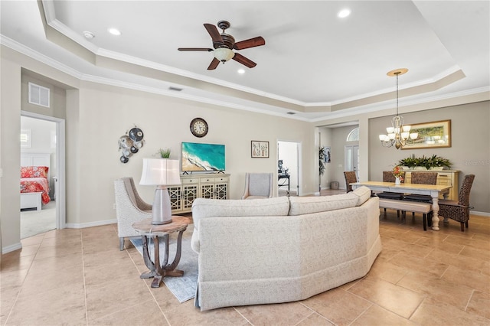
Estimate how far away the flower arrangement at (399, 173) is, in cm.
463.3
